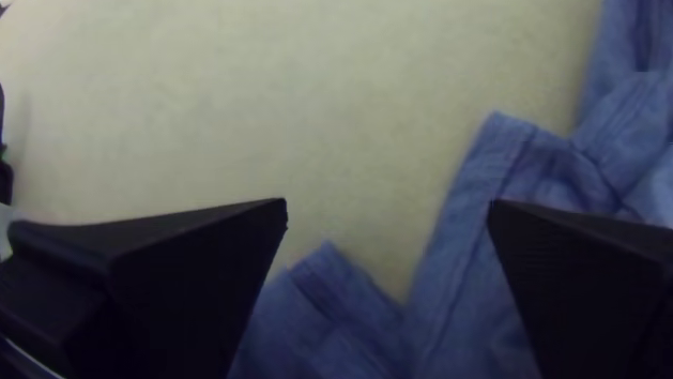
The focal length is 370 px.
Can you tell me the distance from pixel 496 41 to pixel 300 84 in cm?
10.7

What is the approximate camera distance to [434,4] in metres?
0.18

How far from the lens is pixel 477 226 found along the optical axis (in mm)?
150

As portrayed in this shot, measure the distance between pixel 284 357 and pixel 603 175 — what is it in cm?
15.1

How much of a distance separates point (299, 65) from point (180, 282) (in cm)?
14.4

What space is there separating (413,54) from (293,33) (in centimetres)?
6.8

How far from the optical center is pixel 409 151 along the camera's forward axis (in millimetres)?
167

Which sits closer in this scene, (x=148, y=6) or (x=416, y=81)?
(x=416, y=81)

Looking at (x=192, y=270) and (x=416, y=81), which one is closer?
(x=192, y=270)

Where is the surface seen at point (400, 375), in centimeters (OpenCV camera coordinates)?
(2.2, 7.6, 13.3)

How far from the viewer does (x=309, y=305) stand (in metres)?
0.14

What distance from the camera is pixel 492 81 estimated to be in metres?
0.17

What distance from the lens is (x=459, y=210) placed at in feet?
0.51

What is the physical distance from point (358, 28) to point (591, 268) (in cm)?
16.7

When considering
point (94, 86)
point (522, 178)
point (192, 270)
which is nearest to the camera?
point (192, 270)

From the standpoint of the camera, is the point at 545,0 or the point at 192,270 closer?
the point at 192,270

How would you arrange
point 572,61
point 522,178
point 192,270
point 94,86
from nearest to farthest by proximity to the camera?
point 192,270 → point 522,178 → point 572,61 → point 94,86

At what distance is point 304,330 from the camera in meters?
0.14

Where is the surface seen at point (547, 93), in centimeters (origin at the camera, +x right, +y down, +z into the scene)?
(10.7, -4.6, 16.0)

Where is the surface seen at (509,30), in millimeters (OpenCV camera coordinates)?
(93, -84, 169)

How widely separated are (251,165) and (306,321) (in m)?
0.08

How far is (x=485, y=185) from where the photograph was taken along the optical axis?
151 mm

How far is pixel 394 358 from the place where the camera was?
5.39 inches
